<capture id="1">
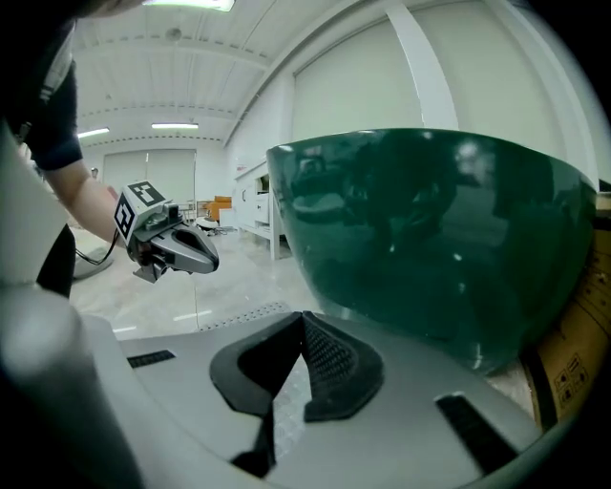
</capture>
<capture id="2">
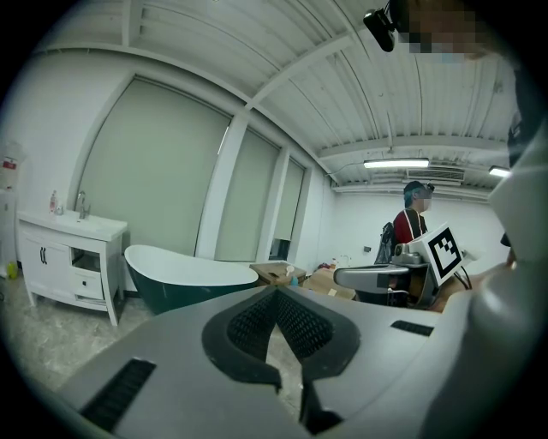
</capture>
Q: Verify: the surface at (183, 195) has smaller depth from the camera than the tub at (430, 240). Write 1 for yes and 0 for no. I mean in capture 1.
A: 0
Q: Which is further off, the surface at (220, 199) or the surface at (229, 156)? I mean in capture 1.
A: The surface at (229, 156).
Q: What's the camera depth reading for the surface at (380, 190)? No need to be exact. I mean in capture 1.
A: 10 in.
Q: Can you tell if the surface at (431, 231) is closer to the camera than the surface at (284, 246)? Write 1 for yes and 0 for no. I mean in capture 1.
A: 1
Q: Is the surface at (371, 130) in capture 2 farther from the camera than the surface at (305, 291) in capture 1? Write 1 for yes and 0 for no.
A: 1
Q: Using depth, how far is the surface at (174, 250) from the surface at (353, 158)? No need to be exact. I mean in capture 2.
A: 138 in.
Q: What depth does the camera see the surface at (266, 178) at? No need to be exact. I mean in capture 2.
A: 85 in.
